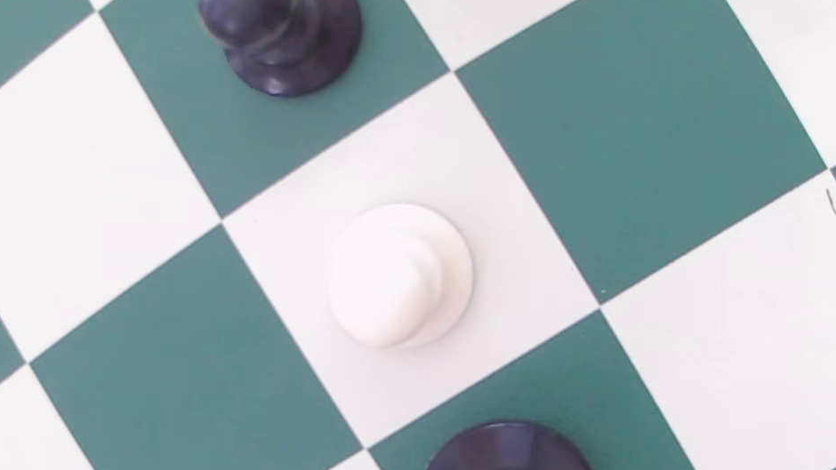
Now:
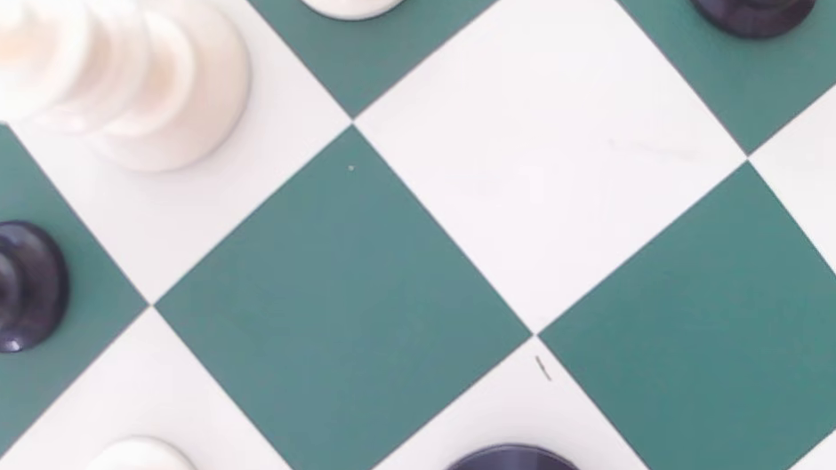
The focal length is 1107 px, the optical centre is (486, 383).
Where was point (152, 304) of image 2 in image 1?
[453, 70]
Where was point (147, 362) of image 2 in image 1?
[433, 128]
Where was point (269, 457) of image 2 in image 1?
[549, 245]
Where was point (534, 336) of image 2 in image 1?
[827, 170]
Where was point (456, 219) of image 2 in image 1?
[771, 46]
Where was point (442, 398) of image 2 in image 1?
[734, 213]
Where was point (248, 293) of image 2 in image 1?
[558, 76]
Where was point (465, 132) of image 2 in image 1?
out of view
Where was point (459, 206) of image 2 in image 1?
[775, 36]
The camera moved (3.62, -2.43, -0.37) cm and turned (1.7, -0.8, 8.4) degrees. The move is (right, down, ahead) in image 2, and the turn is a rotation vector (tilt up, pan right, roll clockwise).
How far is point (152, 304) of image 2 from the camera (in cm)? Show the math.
Same point in image 1: (453, 70)
Lens distortion: too large to triangulate
Depth: about 13.9 cm
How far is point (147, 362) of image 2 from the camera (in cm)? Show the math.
Same point in image 1: (433, 128)
Lens distortion: too large to triangulate
Depth: about 14.0 cm
